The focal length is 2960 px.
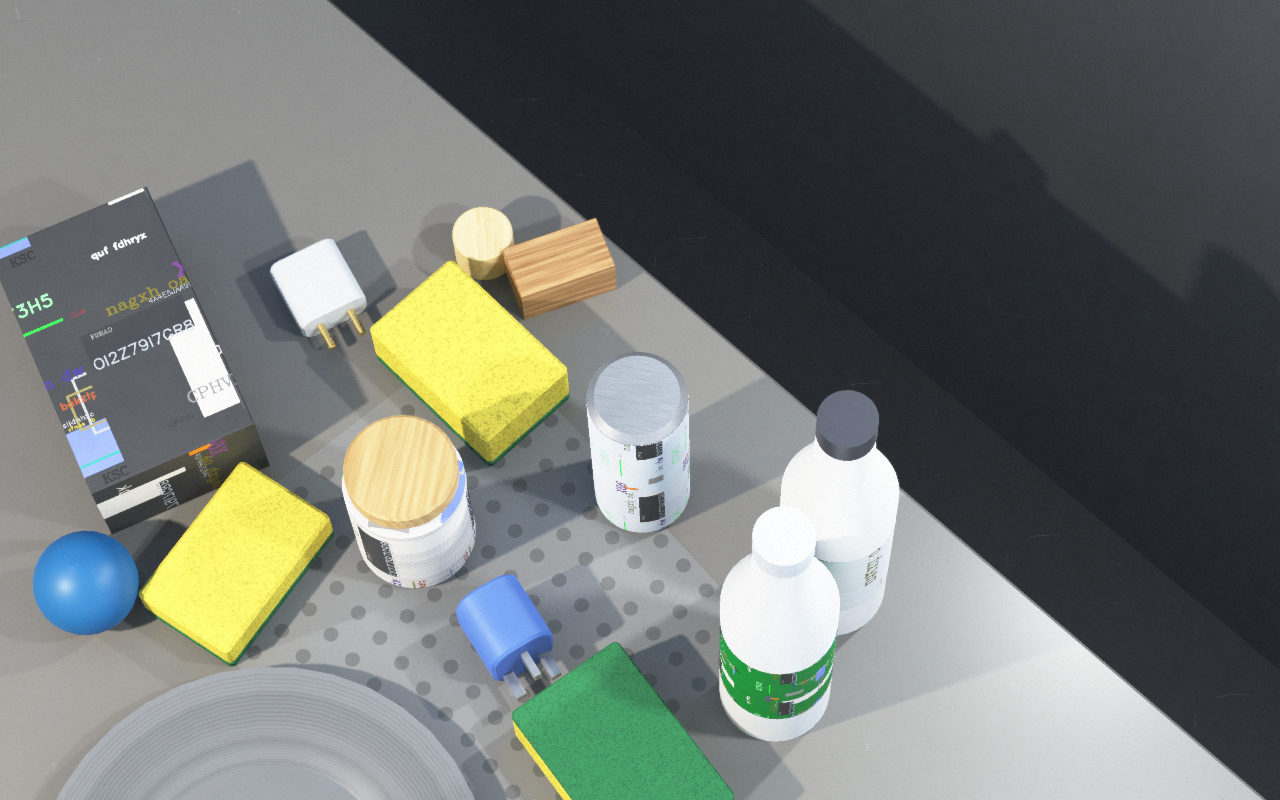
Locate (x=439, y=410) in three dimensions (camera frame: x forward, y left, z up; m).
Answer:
(1.661, 0.113, -0.006)

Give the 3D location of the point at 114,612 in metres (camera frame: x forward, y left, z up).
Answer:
(1.596, 0.283, -0.115)

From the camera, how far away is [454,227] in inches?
66.72

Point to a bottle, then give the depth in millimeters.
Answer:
(778,630), 1453 millimeters

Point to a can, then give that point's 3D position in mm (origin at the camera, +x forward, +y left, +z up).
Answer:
(639, 441), at (1526, 0, -21)

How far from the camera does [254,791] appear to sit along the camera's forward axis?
5.207 ft

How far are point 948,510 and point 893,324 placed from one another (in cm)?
15.7

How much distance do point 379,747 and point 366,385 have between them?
219 mm

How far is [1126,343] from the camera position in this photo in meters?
2.09

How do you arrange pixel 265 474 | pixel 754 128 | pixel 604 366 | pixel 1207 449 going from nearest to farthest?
pixel 604 366 → pixel 265 474 → pixel 1207 449 → pixel 754 128

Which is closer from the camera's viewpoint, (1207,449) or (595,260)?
(595,260)

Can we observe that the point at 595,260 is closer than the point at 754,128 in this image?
Yes

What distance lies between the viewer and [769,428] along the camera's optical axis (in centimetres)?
167.0

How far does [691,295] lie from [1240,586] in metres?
0.51

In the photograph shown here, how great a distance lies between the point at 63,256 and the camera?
1654 millimetres

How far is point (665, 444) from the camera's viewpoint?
1.54 m

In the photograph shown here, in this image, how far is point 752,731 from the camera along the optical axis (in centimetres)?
158.9

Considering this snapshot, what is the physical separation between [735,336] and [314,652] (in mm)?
866

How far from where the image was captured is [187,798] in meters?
1.59
